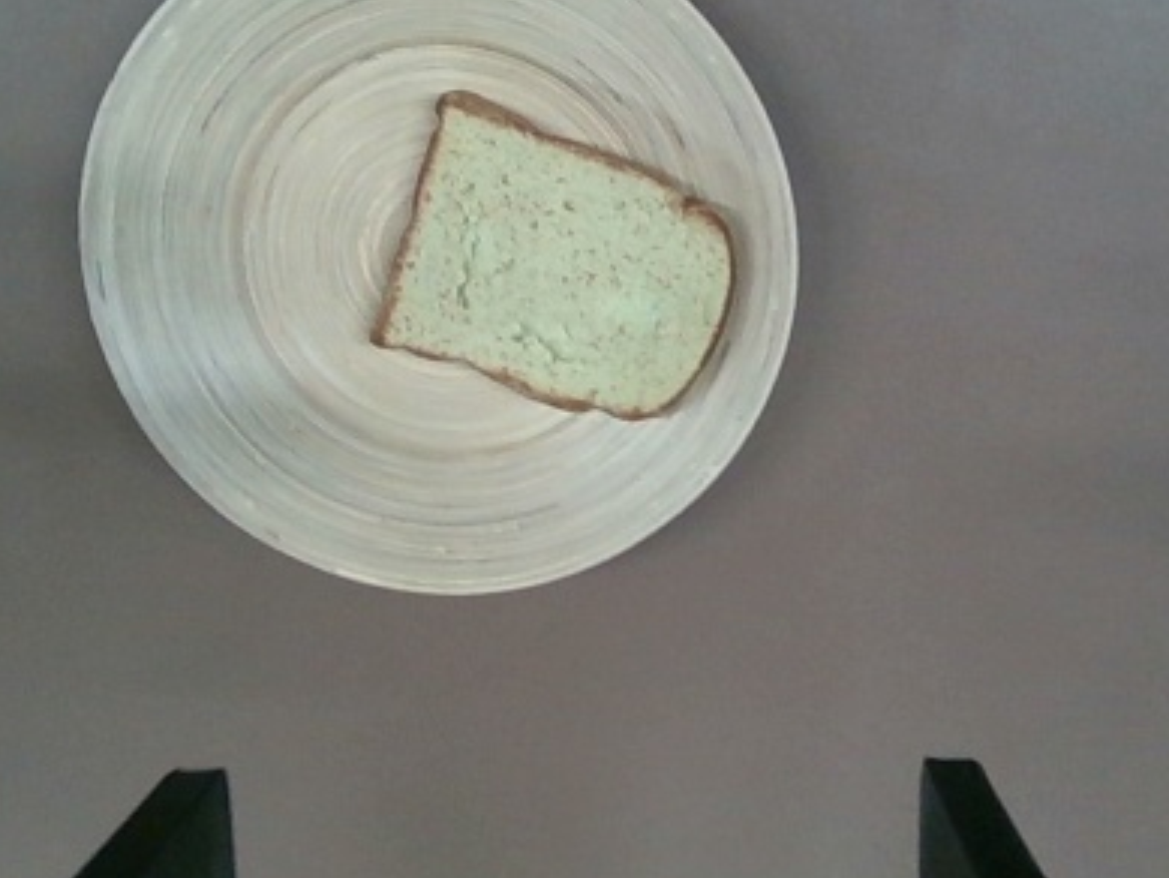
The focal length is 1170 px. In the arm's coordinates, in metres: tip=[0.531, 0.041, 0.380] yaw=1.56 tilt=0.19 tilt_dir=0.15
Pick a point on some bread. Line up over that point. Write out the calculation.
Bread: at (557, 272)
Going straight down, the gripper lands at: (605, 271)
Offset right in the image ≈ -0.020 m
Offset up in the image ≈ 0.000 m
Image right, in the arm's axes = (cos(yaw), sin(yaw)) = (cos(1.56), sin(1.56)) = (0.011, 1.000)
Image up, in the arm's axes = (-sin(yaw), cos(yaw)) = (-1.000, 0.011)
Move = offset right × image right + offset up × image up = -0.020 × (0.011, 1.000) + 0.000 × (-1.000, 0.011) = (0.000, -0.020) m
Target = tip + move = (0.531, 0.041) + (0.000, -0.020) = (0.531, 0.021) m
Length of the move = √(0.000² + (-0.020)²) = 0.02000 m
Lined up already (within 0.02 m)? 0.02000 ≥ 0.02, so no
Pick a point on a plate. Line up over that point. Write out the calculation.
Plate: at (262, 130)
Going straight down, the gripper lands at: (605, 271)
Offset right in the image ≈ -0.145 m
Offset up in the image ≈ 0.062 m
Image right, in the arm's axes = (cos(yaw), sin(yaw)) = (cos(1.56), sin(1.56)) = (0.011, 1.000)
Image up, in the arm's axes = (-sin(yaw), cos(yaw)) = (-1.000, 0.011)
Move = offset right × image right + offset up × image up = -0.145 × (0.011, 1.000) + 0.062 × (-1.000, 0.011) = (-0.064, -0.144) m
Target = tip + move = (0.531, 0.041) + (-0.064, -0.144) = (0.467, -0.103) m
Length of the move = √((-0.064)² + (-0.144)²) = 0.158 m
Lined up already (within 0.02 m)? 0.158 ≥ 0.02, so no
